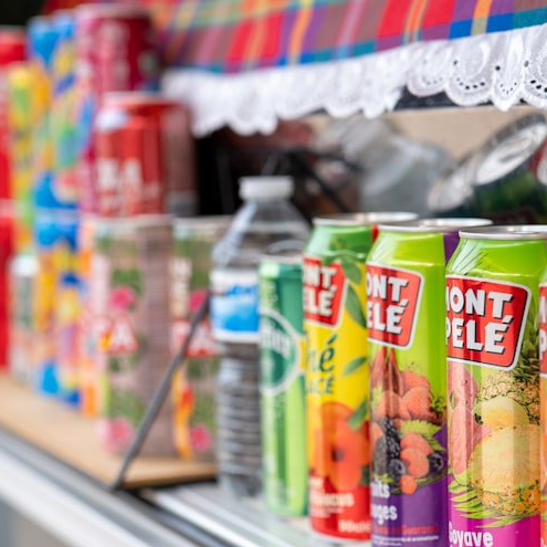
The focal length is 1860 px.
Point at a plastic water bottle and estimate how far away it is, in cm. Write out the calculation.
Pixel: (241, 321)
Edges: (230, 491), (261, 177)
Apparent size = √((261 − 230)² + (491 − 177)²) = 316 px
Real size ≈ 18.2 cm
Distance = focal length × real size ÷ apparent size = 1860 × 18.2 ÷ 316 = 107.1 cm
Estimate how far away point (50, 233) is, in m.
1.386
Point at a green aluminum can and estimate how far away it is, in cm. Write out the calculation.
Pixel: (283, 386)
Edges: (279, 260), (287, 516)
Apparent size = √((287 − 279)² + (516 − 260)²) = 256 px
Real size ≈ 13.7 cm
Distance = focal length × real size ÷ apparent size = 1860 × 13.7 ÷ 256 = 99.5 cm
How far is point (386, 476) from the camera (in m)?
0.893
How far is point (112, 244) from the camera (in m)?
1.165
